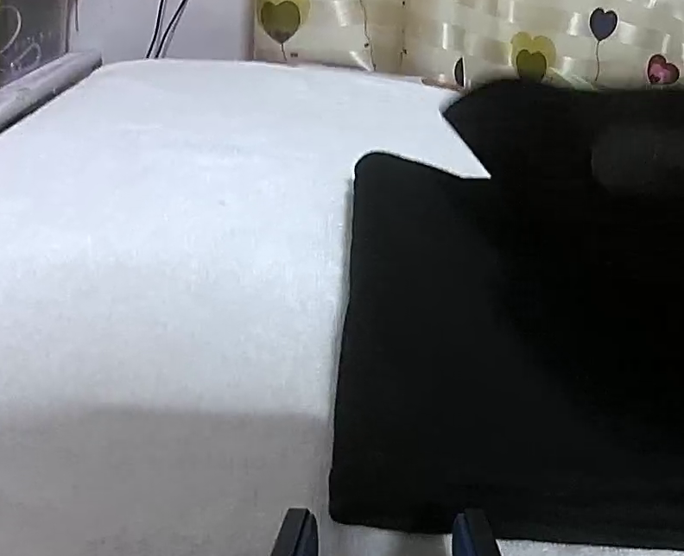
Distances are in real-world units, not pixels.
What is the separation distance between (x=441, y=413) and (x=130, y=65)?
0.49 meters

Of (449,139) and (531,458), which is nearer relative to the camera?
(531,458)

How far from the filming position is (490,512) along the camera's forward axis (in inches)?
5.00

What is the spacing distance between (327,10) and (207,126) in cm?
25.9

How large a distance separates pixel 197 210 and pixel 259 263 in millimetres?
56

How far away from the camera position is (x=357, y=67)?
0.56 m

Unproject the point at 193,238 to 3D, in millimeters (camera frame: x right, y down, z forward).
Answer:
(-65, -19, 229)

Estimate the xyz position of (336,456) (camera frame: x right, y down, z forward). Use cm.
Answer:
(-0.2, 4.8, 13.9)

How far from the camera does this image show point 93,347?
16.9 centimetres

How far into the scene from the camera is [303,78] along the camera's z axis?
1.535 feet

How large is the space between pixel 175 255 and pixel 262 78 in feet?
0.97

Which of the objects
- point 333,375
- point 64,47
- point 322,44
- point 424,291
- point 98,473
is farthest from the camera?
point 64,47

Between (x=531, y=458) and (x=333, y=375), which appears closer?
(x=531, y=458)

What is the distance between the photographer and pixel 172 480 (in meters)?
0.13

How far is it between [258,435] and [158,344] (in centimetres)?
5.2

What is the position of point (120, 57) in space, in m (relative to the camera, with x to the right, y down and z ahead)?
(-0.300, -0.313, 0.639)

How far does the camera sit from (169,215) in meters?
0.24

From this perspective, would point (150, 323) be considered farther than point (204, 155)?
No

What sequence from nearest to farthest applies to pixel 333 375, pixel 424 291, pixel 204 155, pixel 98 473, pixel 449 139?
pixel 98 473
pixel 333 375
pixel 424 291
pixel 204 155
pixel 449 139

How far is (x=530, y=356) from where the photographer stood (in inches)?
6.74

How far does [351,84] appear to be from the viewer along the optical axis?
47.0cm

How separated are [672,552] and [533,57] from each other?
2.022 ft

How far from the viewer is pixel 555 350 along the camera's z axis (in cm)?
17.4
